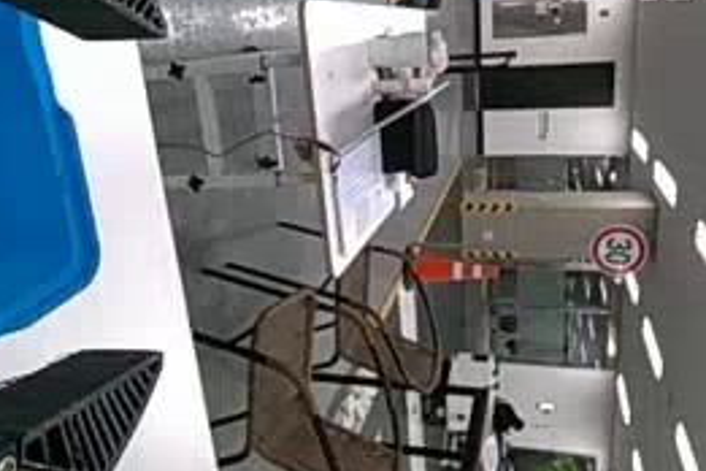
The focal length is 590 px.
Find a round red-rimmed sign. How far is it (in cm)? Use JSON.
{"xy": [618, 250], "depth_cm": 493.1}
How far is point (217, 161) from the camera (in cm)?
140.4
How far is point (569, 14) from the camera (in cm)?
948.8
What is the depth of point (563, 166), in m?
10.282
